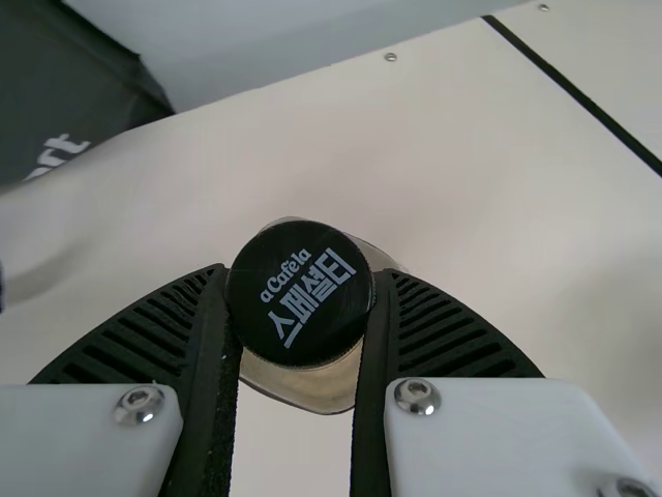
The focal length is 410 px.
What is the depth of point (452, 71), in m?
0.478
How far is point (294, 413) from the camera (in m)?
0.292
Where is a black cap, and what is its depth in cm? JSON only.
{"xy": [300, 292], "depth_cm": 10.4}
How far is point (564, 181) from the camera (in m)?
0.412
